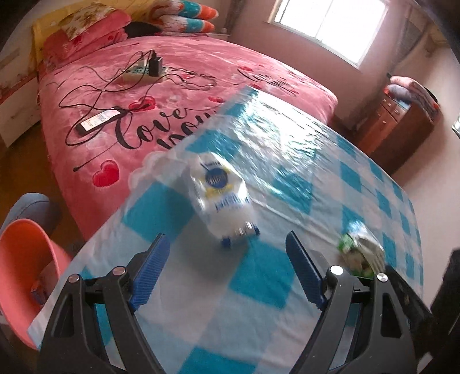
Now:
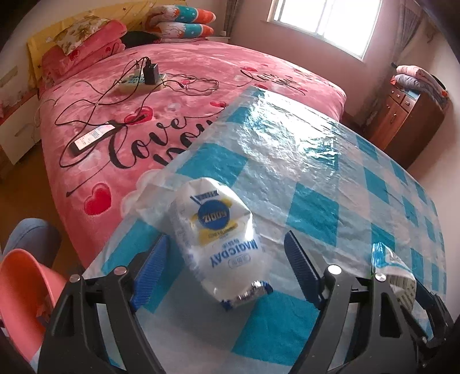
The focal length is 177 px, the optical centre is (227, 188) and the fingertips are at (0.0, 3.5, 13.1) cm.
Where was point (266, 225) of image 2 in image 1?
[254, 191]
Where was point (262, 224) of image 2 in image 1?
[251, 190]
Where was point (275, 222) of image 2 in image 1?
[262, 191]
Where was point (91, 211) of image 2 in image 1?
[100, 184]
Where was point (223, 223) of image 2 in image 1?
[224, 184]
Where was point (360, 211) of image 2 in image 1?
[331, 193]
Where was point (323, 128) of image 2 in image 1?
[307, 126]
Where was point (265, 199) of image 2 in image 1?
[254, 174]
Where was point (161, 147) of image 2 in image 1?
[164, 133]
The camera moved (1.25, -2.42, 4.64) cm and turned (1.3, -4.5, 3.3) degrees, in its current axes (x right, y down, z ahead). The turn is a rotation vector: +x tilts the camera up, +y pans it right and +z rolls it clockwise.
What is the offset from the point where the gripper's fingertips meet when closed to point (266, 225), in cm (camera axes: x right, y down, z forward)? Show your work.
Match in image 1: (254, 191)
Lens distortion: small
Without the rotation = (254, 191) rotated by (-1.3, 4.5, -3.3) degrees = (269, 193)
Parallax in y = 193 - 225 = -32 px
Pixels from centre = 193 - 188 = 5 px
Depth = (focal length · move down - pixels from centre · move ahead) / parallax = (177 · (-2.42) - 5 · 4.64) / (-32) = (-428.34 - 23.2) / (-32) = -451.54 / (-32) = 14.1 cm
Right of the camera ≈ 3.3 cm
Down from the camera ≈ 3.1 cm
From the fingertips = (right, down, depth) - fingertips = (3.3, 3.1, 14.1) - (0.0, 3.5, 13.1) = (3.3, -0.4, 1.0) cm
Between the fingers? maybe
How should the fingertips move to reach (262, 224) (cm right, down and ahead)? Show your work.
Match in image 1: (251, 190)
Lens distortion: small
Without the rotation = (251, 190) rotated by (-1.3, 4.5, -3.3) degrees = (266, 192)
Parallax in y = 192 - 224 = -32 px
Pixels from centre = 192 - 188 = 4 px
Depth = (focal length · move down - pixels from centre · move ahead) / parallax = (177 · (-2.42) - 4 · 4.64) / (-32) = (-428.34 - 18.56) / (-32) = -446.9 / (-32) = 14.0 cm
Right of the camera = (x - centre x) · depth / focal length = (262 - 227) · 14.0 / 177 = 2.8 cm
Down from the camera = (y - centre y) · depth / focal length = (224 - 188) · 14.0 / 177 = 2.8 cm
From the fingertips = (right, down, depth) - fingertips = (2.8, 2.8, 14.0) - (0.0, 3.5, 13.1) = (2.8, -0.7, 0.9) cm
Between the fingers? maybe
